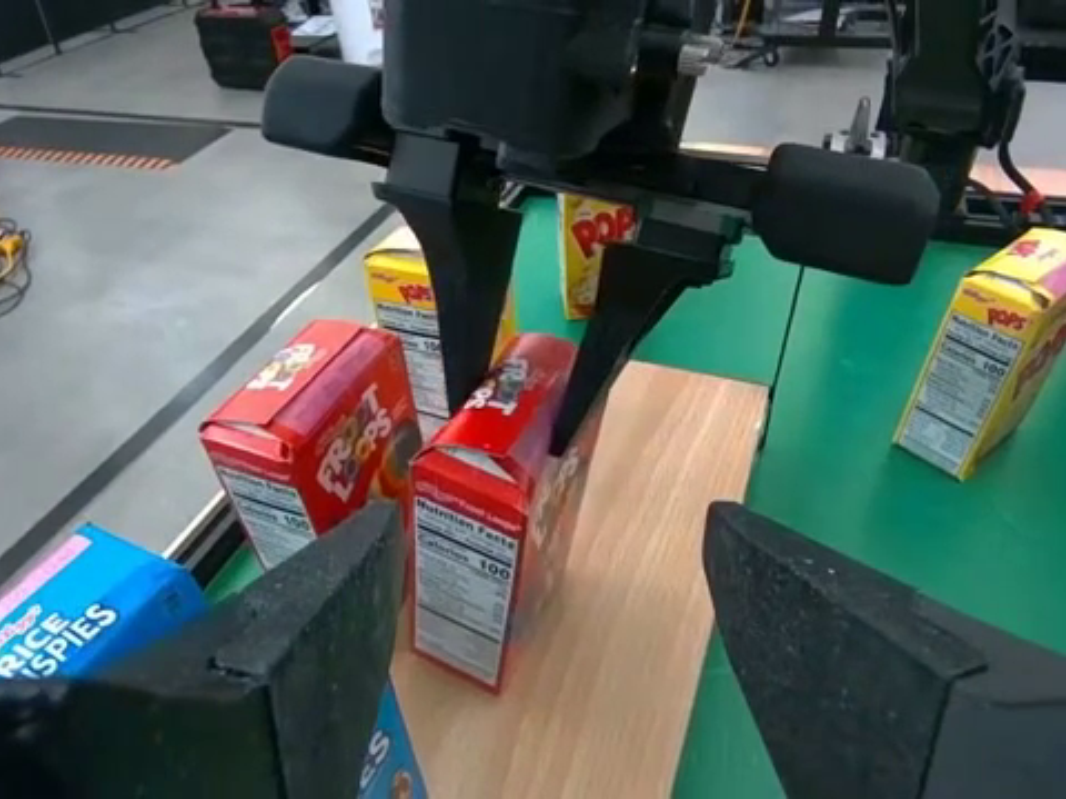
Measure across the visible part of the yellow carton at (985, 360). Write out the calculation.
Actual span ~ 13.9 cm
Opposite edges: (926, 461), (1061, 231)
Apparent span = sqrt((1061 - 926)**2 + (461 - 231)**2) = 267 px
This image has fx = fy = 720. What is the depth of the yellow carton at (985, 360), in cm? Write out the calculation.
Distance from the camera = focal length * actual span / apparent span = 720 * 13.9 / 267 = 37.5 cm
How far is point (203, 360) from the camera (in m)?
2.12
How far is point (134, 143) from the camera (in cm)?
351.6
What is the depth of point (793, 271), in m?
0.59
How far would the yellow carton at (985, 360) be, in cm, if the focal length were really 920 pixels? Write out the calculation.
Distance from the camera = focal length * actual span / apparent span = 920 * 13.9 / 267 = 47.9 cm
